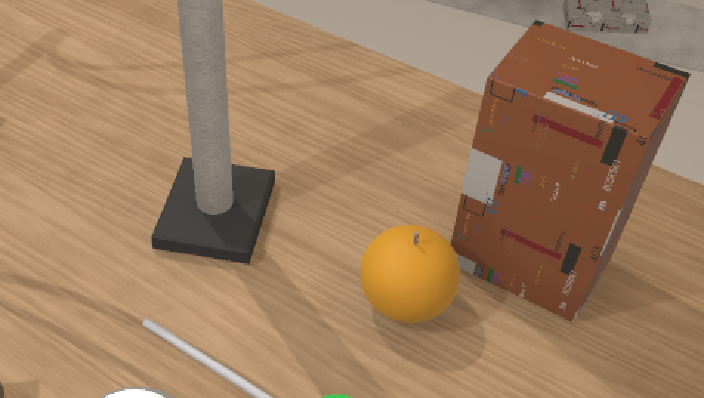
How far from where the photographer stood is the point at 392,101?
0.731m

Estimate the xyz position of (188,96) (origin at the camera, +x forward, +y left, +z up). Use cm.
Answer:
(54.8, 9.8, 6.2)

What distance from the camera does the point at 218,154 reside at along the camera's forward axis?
578 mm

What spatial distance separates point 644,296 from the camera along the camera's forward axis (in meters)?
0.609

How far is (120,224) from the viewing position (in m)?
0.624

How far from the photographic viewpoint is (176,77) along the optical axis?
0.738 m

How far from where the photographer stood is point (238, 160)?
2.214 feet

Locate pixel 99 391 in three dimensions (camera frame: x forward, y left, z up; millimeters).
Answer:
(530, 151, -115)

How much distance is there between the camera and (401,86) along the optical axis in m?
0.744

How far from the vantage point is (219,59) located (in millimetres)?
529

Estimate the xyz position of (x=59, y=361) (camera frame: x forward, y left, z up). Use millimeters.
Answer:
(542, 179, -100)

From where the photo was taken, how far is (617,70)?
0.516m
